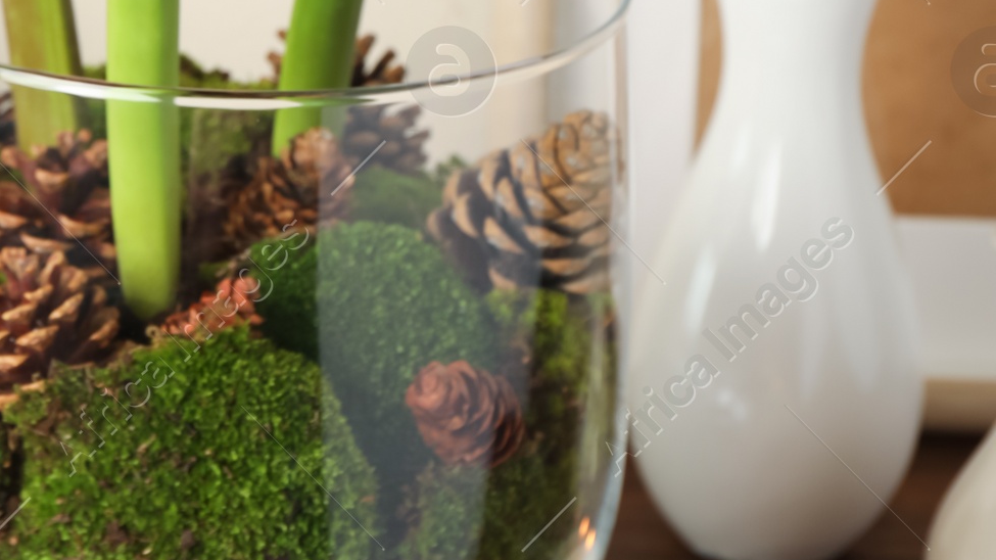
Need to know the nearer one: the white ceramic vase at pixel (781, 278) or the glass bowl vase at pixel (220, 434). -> the glass bowl vase
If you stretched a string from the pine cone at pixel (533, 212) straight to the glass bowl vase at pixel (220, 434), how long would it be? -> about 10.5 centimeters
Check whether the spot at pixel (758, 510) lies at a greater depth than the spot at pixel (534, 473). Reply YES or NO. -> YES
